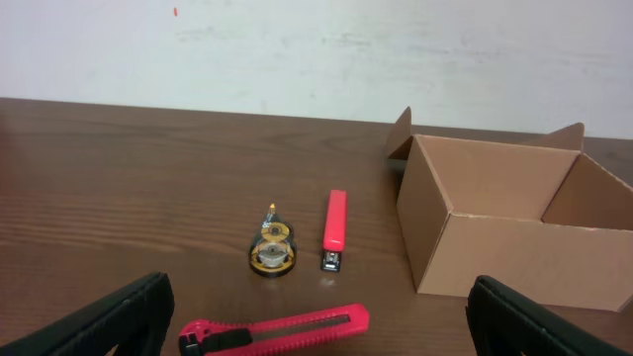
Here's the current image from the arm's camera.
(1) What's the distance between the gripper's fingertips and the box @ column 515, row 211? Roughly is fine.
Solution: 39 centimetres
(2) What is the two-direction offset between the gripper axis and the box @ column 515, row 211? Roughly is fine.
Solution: 25 centimetres right / 14 centimetres down
